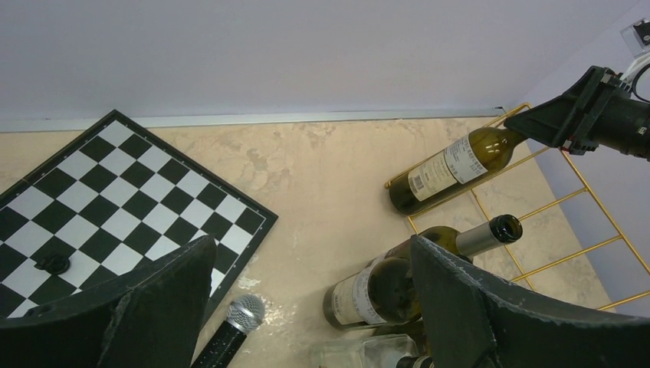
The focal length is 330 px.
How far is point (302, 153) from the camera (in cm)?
62.7
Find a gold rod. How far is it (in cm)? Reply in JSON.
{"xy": [603, 243], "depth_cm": 51.5}
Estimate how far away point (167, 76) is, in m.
0.51
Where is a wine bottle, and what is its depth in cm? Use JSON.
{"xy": [477, 155], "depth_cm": 48.0}
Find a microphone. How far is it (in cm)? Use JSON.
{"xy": [244, 318], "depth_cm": 43.1}
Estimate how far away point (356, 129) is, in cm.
69.7
